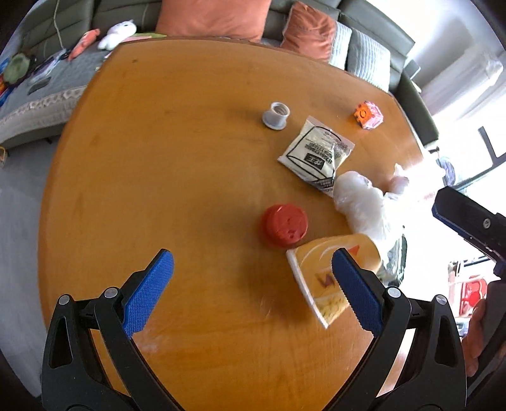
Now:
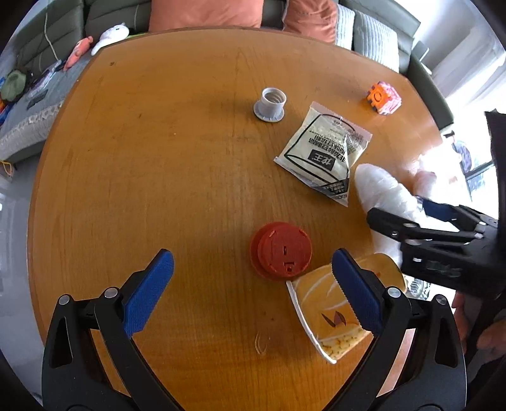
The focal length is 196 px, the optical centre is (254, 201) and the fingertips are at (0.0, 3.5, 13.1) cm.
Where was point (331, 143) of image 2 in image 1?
[322, 149]
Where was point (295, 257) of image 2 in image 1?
[296, 228]
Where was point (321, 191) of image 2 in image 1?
[313, 184]
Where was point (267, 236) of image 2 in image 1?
[274, 211]
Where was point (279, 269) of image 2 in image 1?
[284, 235]
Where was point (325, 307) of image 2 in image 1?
[318, 269]
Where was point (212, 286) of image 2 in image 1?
[227, 254]
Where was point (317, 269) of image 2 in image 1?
[311, 241]
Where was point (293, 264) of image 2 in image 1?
[294, 233]
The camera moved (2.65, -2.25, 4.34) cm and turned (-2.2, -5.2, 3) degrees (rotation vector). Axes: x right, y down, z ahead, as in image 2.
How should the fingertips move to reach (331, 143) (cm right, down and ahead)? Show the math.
Match in image 1: (322, 149)
Lens distortion: small
Corrected for the turn = (322, 149) rotated by (2.2, 5.2, -3) degrees = (340, 135)
Shift in x = 340 - 331 = 9 px, too small to triangulate
Estimated depth ~ 17.4 cm
Right of the camera ~ 7.5 cm
Down from the camera ~ -5.7 cm
Offset = (right, down, depth) - fingertips = (7.5, -5.7, 17.4) - (0.0, 3.5, 13.1) = (7.5, -9.2, 4.3) cm
Between the fingers? no
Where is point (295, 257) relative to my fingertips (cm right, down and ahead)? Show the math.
Match in image 1: (296, 228)
Lens distortion: small
Corrected for the turn = (296, 228) rotated by (2.2, 5.2, -3) degrees = (316, 218)
Shift in y = 218 - 257 = -39 px
Pixels from centre = 218 - 201 = 17 px
Depth = (focal length * move down - pixels from centre * move ahead) / shift = (196 * (-2.25) - 17 * 4.34) / (-39) = (-441 - 73.78) / (-39) = -514.78 / (-39) = 13.2 cm
Right of the camera ~ 2.9 cm
Down from the camera ~ 3.9 cm
Offset = (right, down, depth) - fingertips = (2.9, 3.9, 13.2) - (0.0, 3.5, 13.1) = (2.9, 0.4, 0.1) cm
Between the fingers? maybe
